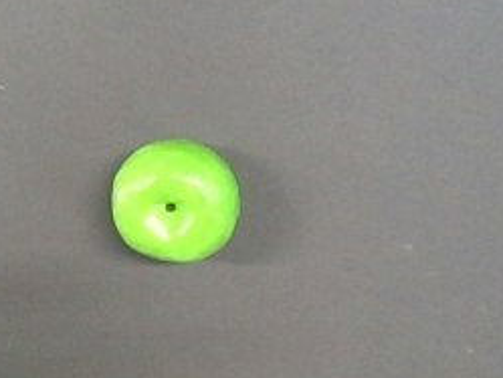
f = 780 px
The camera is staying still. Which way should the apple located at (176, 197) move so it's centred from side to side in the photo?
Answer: right
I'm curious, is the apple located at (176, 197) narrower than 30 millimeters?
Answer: No
